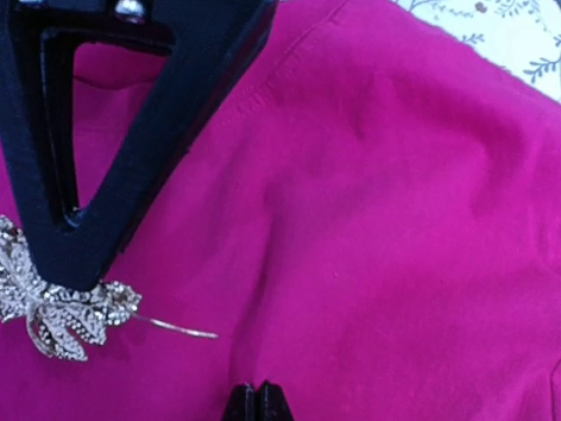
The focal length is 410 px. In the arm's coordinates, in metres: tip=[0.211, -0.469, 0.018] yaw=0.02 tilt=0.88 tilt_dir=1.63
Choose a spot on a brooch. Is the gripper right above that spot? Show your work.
Brooch: at (57, 319)
Where the gripper would land: (259, 397)
Offset right in the image ≈ -0.050 m
Offset up in the image ≈ 0.017 m
Image right, in the arm's axes = (cos(yaw), sin(yaw)) = (cos(0.02), sin(0.02)) = (1.000, 0.020)
Image up, in the arm's axes = (-sin(yaw), cos(yaw)) = (-0.020, 1.000)
Move = offset right × image right + offset up × image up = -0.050 × (1.000, 0.020) + 0.017 × (-0.020, 1.000) = (-0.050, 0.016) m
Goal = tip + move = (0.211, -0.469) + (-0.050, 0.016) = (0.161, -0.453) m
Distance to move = √((-0.050)² + 0.016²) = 0.052 m
Lined up (within 0.02 m)? 0.052 ≥ 0.02, so no
